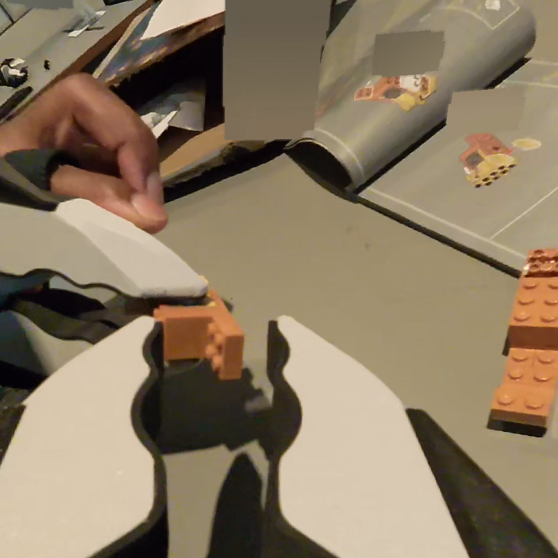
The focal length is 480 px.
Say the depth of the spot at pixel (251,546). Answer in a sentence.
From where the picture was taken, the spot at pixel (251,546) is about 17.6 centimeters away.

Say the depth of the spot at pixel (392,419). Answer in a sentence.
In camera coordinates, the spot at pixel (392,419) has a depth of 9.2 centimeters.

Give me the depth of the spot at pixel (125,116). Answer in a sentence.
Along the camera's viewing axis, the spot at pixel (125,116) is 19.3 centimeters out.

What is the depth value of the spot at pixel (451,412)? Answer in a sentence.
From where the picture was taken, the spot at pixel (451,412) is about 18.8 centimeters away.

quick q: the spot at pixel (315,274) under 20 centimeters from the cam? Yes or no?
No

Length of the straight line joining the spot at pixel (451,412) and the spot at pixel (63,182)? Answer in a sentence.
Taking depth into account, the spot at pixel (451,412) and the spot at pixel (63,182) are 16.9 centimeters apart.

